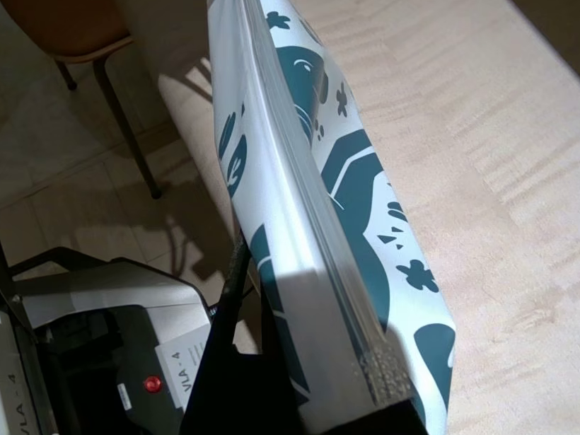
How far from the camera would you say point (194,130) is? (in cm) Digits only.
28.7
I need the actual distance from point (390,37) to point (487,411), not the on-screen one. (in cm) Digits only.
21.1
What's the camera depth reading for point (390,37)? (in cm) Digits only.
28.5
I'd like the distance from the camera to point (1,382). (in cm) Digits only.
36.5
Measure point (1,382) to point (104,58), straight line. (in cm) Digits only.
49.5
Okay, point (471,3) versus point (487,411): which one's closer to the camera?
point (487,411)
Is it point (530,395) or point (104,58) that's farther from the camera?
point (104,58)
